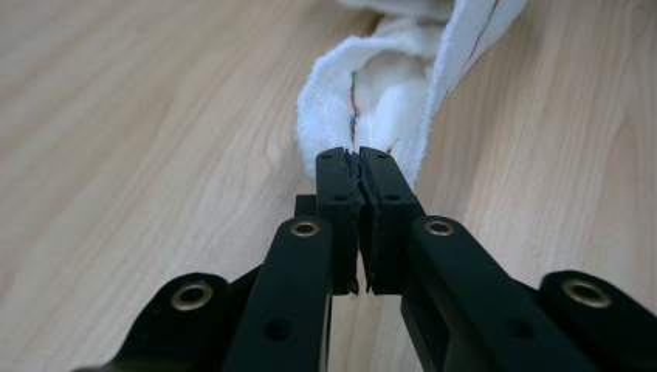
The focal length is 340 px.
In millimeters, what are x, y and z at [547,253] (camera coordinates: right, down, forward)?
(92, 28, 140)

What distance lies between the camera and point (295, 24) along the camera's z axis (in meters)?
0.226

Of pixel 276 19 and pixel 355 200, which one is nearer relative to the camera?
pixel 355 200

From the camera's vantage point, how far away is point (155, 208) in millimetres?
159

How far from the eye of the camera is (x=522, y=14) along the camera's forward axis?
220 millimetres

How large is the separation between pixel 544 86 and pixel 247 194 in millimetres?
173

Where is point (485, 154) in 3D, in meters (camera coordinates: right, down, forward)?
(0.078, -0.016, 0.166)

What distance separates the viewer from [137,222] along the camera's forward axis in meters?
0.156

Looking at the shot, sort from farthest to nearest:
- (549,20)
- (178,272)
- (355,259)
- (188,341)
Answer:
(549,20) → (178,272) → (355,259) → (188,341)

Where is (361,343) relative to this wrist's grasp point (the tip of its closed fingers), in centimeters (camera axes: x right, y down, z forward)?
(0.3, 5.7, 1.5)

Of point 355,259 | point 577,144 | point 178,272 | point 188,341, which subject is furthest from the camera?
point 577,144

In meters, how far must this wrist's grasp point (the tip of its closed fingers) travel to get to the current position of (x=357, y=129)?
0.050

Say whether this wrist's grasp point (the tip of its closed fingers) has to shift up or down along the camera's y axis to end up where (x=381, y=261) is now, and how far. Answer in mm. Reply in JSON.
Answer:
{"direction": "down", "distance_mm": 17}

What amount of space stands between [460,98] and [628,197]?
0.089m

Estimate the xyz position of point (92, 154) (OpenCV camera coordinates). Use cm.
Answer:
(-12.6, -1.7, 17.7)

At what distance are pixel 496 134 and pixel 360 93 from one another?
0.074m

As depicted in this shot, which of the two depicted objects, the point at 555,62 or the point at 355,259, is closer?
the point at 355,259

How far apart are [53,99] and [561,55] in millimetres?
305

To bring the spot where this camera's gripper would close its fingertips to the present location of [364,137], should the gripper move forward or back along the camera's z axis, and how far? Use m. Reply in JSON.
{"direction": "forward", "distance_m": 0.042}

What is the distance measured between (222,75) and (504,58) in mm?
170

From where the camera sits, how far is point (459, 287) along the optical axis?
5.8 centimetres

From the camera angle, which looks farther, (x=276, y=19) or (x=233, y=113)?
(x=276, y=19)

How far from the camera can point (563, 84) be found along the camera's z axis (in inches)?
7.38

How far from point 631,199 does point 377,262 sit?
0.141m

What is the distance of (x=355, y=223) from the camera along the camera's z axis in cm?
8.5

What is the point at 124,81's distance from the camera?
20.4 centimetres

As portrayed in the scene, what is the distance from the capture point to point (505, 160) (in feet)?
0.538
